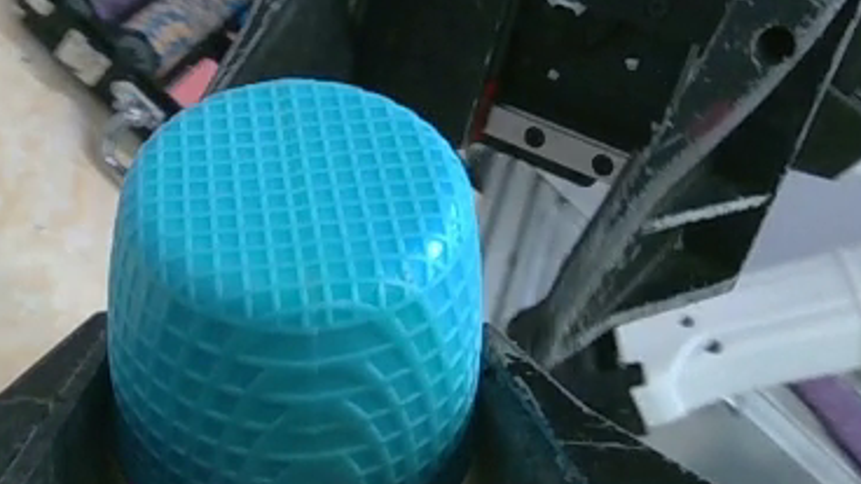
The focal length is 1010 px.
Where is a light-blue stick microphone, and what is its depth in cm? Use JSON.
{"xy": [298, 237], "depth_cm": 9.7}
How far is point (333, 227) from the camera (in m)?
0.097
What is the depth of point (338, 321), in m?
0.092
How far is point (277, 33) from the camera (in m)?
0.247
